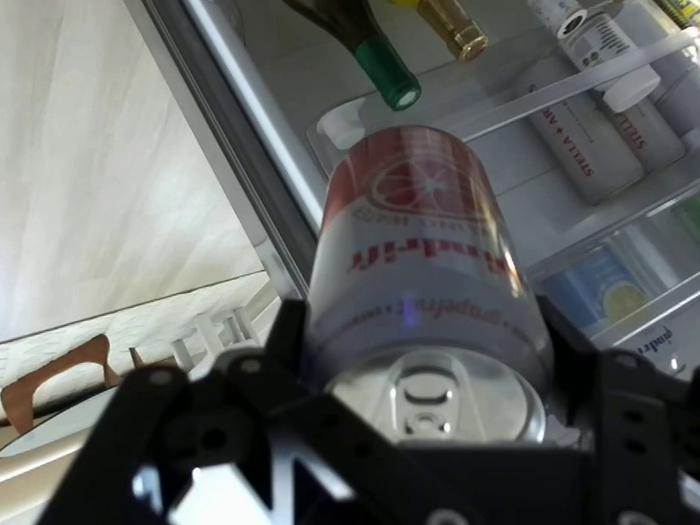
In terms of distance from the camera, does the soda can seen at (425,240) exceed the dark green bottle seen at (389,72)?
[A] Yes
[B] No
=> [B]
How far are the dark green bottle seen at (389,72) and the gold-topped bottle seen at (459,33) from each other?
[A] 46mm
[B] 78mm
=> [B]
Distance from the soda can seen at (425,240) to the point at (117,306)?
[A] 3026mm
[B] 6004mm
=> [A]
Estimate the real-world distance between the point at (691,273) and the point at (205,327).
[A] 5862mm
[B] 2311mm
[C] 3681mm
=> [C]
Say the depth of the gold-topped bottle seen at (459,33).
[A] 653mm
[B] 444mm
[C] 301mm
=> [B]
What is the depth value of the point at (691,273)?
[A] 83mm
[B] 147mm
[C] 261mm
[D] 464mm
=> [D]
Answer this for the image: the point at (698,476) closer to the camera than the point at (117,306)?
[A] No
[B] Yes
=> [B]
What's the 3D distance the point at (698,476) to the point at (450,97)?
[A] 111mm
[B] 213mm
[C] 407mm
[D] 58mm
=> [C]
